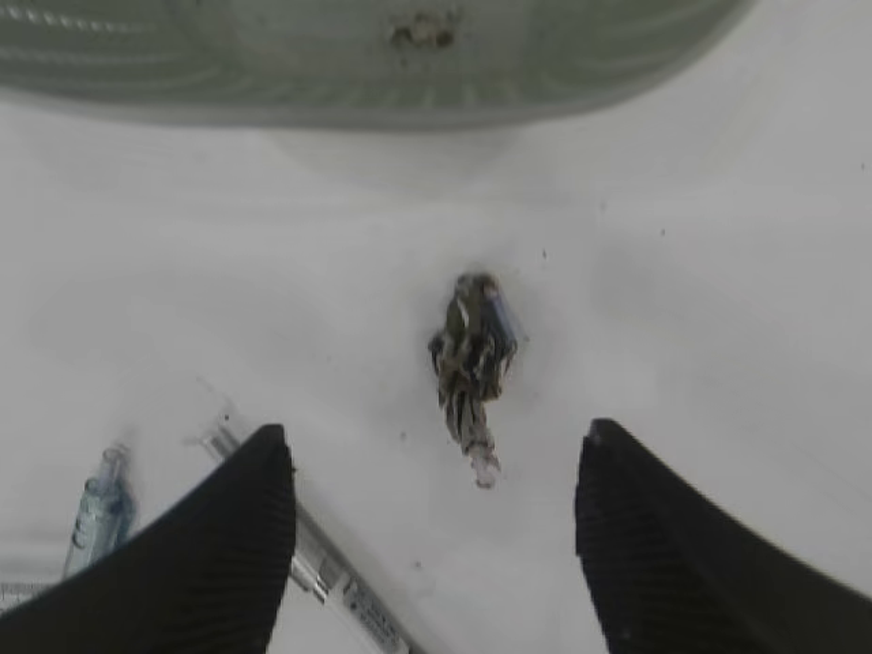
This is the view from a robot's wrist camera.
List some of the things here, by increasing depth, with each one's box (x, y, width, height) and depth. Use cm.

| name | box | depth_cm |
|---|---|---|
| green bowl | [0, 0, 751, 127] | 18.7 |
| silver metal pen | [198, 409, 215, 245] | 21.0 |
| clear plastic vial | [63, 447, 71, 131] | 21.4 |
| white ruler | [0, 582, 50, 32] | 22.5 |

